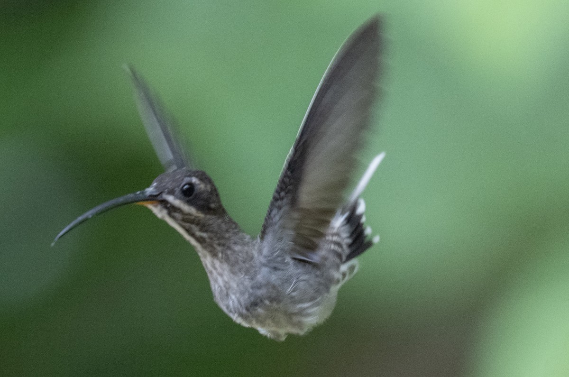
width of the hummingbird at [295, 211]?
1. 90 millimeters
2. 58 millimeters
1

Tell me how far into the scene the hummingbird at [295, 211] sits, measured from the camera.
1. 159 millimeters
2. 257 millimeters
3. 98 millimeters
2

